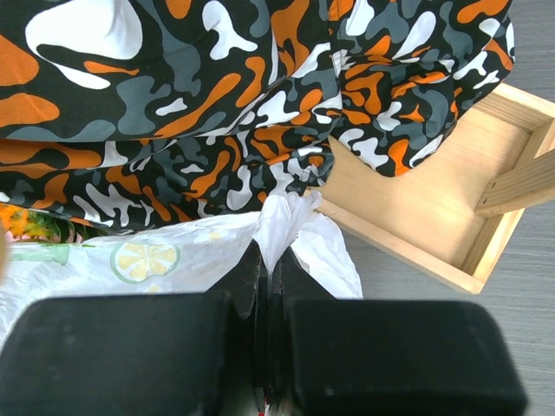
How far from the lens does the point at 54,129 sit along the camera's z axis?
0.547ft

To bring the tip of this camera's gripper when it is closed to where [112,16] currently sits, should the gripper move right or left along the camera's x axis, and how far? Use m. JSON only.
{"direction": "left", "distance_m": 0.059}

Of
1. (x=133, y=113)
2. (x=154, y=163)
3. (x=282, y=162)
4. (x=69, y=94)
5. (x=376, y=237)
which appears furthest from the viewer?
(x=282, y=162)

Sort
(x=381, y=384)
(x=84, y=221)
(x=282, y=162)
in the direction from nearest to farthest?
(x=381, y=384) → (x=84, y=221) → (x=282, y=162)

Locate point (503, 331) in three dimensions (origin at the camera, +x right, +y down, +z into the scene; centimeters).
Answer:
(26.6, 14.6, 39.7)

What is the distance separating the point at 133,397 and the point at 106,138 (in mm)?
186

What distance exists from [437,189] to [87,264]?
0.397 m

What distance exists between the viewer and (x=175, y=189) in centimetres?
37.7

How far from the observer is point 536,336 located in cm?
39.1

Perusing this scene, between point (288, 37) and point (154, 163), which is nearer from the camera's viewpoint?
point (288, 37)

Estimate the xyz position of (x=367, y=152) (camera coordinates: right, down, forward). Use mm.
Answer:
(113, -70, 435)

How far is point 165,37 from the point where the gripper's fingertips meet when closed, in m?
0.107

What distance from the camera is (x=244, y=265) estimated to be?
0.108 metres

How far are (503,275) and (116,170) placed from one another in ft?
1.454

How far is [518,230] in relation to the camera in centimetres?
41.3

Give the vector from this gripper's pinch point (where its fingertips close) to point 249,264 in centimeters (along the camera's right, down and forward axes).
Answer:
(-0.7, 0.0, -4.0)

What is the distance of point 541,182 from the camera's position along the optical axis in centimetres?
28.6

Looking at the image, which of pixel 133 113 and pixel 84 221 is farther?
pixel 84 221

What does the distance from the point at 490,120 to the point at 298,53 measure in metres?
0.299

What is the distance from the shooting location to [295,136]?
451 mm

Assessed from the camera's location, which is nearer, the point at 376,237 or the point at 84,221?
the point at 84,221

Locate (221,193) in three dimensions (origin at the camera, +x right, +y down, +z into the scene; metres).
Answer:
(-0.066, -0.016, 0.394)

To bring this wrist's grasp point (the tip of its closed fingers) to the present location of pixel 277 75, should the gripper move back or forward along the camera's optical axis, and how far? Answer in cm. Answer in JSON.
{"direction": "forward", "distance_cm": 9.1}

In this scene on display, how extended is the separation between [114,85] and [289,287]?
0.127 meters

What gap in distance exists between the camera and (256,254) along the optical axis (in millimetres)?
121

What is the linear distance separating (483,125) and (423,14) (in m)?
0.199

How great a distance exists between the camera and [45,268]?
0.291 metres
